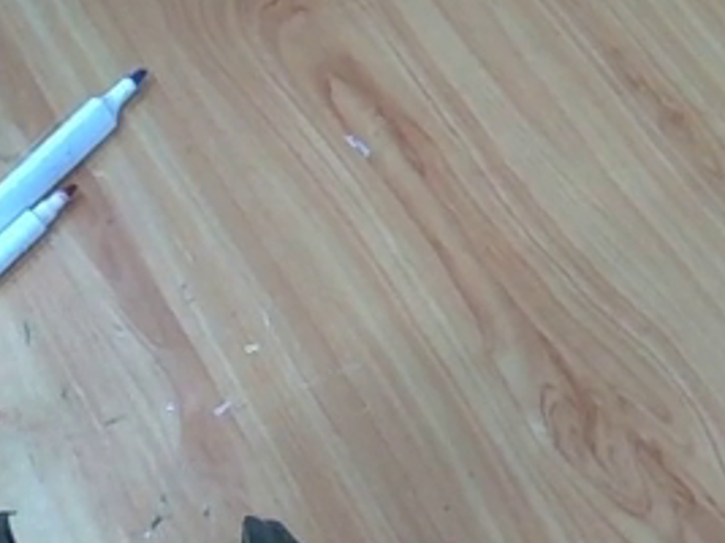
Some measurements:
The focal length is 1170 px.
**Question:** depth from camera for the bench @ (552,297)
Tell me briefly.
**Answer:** Close to 373 millimetres.

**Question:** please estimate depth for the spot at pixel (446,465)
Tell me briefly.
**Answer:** About 350 millimetres.

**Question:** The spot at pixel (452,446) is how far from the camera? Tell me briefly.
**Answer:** 353 millimetres, roughly.

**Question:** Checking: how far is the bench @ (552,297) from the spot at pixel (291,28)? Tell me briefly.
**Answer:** Around 125 millimetres.

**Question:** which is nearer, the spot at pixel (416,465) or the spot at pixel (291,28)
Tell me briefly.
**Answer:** The spot at pixel (416,465), it seems.

